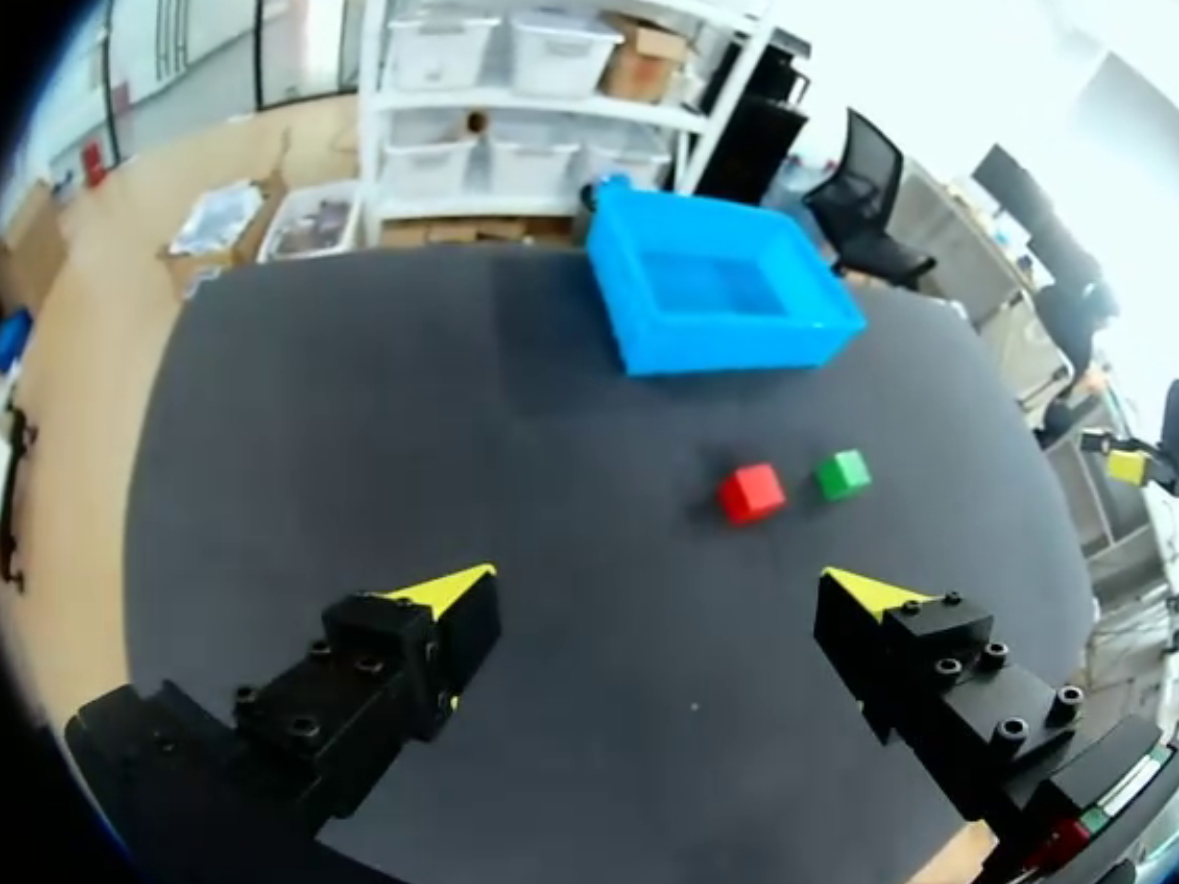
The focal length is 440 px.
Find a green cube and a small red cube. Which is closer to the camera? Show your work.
Green cube: pixel (844, 474), depth ≈ 33.0 cm
Small red cube: pixel (752, 495), depth ≈ 28.9 cm
Compare the depths: 28.9 < 33.0
Closer: small red cube
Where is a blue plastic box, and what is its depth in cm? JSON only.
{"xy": [714, 286], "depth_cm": 44.2}
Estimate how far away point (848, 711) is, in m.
0.25
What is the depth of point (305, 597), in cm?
17.2
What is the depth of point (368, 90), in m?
0.77
